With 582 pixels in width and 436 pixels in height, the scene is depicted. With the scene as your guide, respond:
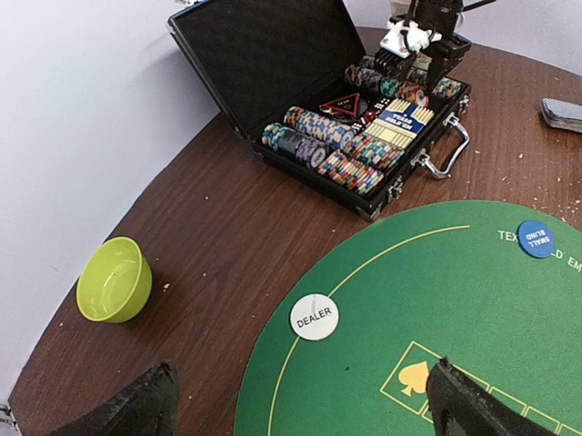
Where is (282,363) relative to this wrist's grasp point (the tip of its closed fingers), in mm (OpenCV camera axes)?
(-18, 78, 179)

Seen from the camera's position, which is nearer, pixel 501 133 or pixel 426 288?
pixel 426 288

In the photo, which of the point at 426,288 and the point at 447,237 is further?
the point at 447,237

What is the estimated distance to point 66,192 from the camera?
1.193 feet

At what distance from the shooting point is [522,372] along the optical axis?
0.688 ft

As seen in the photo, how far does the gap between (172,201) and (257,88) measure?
0.21m

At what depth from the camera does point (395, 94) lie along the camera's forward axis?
16.49 inches

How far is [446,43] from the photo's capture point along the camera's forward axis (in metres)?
0.30

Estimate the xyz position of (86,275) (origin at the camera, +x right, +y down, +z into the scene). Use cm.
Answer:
(-28.2, 6.4, 33.4)

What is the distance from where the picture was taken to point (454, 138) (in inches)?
15.12

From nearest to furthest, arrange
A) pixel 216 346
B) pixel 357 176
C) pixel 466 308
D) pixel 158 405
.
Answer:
1. pixel 158 405
2. pixel 466 308
3. pixel 216 346
4. pixel 357 176

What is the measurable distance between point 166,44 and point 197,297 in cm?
41.0

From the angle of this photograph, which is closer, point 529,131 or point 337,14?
point 529,131

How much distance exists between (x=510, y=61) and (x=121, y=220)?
0.82 metres

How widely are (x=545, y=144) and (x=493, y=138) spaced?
0.09 meters

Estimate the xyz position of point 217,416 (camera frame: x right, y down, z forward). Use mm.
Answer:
(-81, 186, 254)

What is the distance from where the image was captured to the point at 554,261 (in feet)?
0.84

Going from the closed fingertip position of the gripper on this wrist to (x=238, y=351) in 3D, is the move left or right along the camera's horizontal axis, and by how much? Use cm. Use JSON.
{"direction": "left", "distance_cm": 6.3}

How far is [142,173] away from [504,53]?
778mm

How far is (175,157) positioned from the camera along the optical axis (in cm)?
50.0

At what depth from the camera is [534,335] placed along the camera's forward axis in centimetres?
22.4

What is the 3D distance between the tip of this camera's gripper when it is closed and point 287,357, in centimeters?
19.5

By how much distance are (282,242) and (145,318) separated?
19.5 cm

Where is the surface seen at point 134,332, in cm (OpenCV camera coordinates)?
(-20.5, 13.1, 32.5)

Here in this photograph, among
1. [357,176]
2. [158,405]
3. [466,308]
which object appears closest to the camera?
[158,405]

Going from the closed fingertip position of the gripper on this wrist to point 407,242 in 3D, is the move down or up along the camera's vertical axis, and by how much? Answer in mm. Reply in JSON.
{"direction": "up", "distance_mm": 35}

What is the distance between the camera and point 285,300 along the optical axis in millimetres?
308
